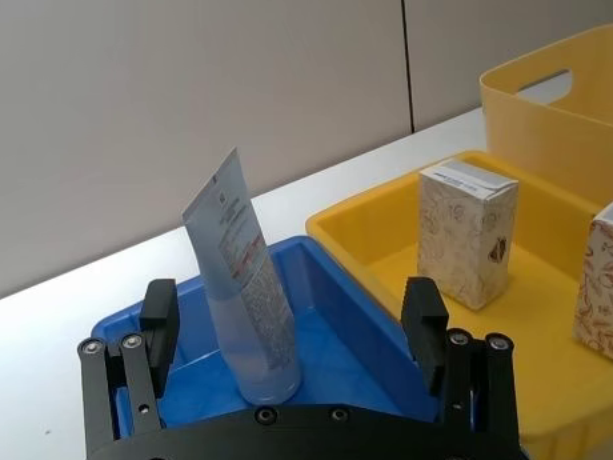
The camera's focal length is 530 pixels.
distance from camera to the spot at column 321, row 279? Depth: 367 millimetres.
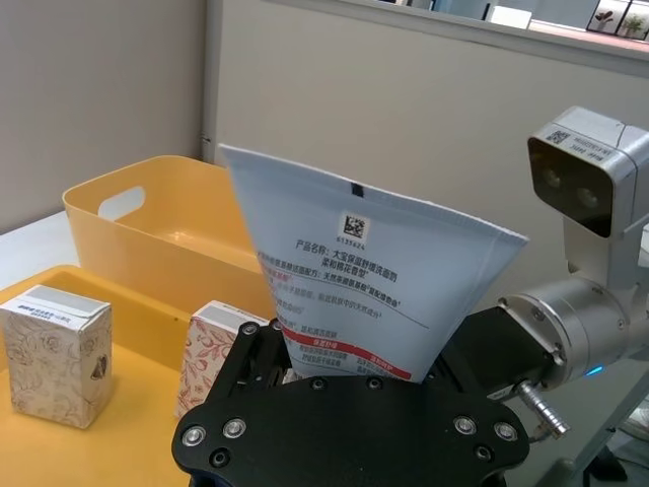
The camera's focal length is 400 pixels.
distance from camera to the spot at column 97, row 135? Depth: 570 millimetres.
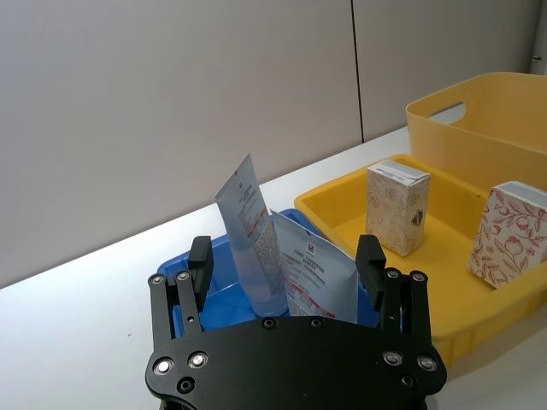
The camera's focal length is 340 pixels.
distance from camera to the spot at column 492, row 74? Depth: 497 millimetres.
